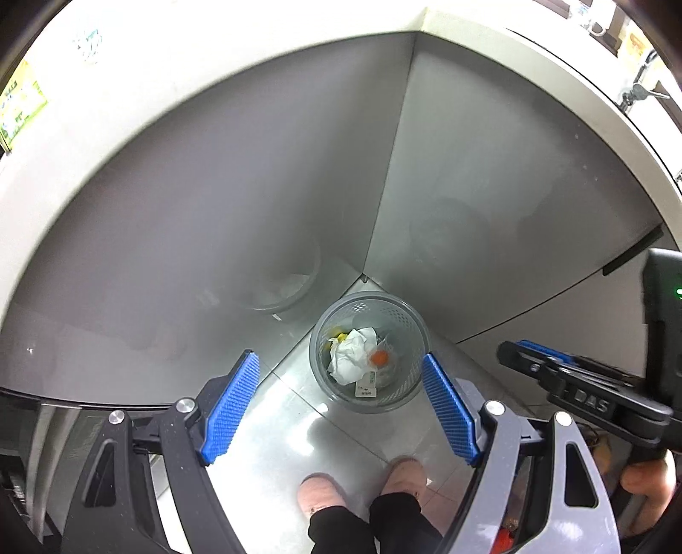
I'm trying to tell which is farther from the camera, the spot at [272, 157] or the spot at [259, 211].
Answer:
the spot at [259, 211]
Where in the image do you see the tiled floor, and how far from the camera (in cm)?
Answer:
[273, 443], 67cm
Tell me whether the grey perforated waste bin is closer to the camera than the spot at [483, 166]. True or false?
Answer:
false
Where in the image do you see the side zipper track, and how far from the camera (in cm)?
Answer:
I can't find the side zipper track in this picture.
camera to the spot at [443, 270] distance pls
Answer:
51cm
